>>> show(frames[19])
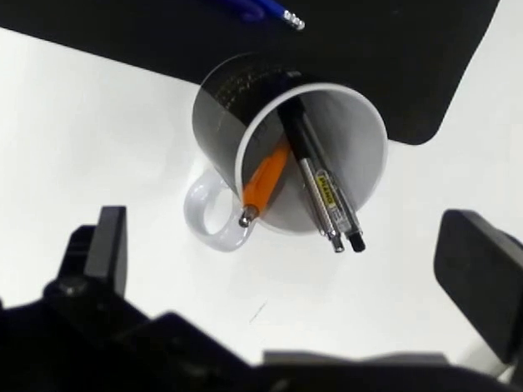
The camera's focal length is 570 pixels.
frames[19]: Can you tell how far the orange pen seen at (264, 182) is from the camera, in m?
around 0.318 meters
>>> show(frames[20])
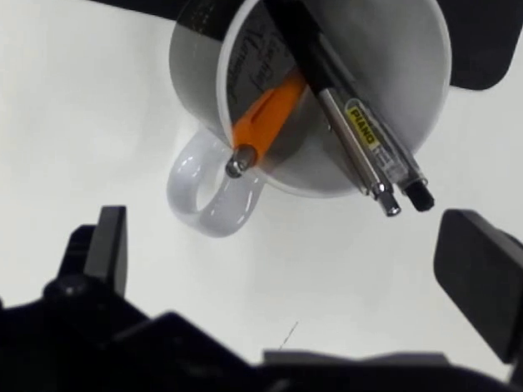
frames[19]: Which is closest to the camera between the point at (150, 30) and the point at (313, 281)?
the point at (150, 30)
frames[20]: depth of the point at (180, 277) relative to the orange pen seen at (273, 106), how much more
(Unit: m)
around 0.100 meters
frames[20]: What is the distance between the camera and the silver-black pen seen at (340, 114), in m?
around 0.227 meters
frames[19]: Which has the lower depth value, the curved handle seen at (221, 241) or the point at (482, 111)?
the curved handle seen at (221, 241)
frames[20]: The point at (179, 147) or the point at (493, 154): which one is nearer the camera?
the point at (179, 147)
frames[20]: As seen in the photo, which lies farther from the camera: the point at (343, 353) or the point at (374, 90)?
the point at (343, 353)
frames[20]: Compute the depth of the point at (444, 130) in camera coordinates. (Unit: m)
around 0.346 meters
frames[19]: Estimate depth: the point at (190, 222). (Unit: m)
around 0.374 meters
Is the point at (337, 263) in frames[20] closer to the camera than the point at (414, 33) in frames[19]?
yes
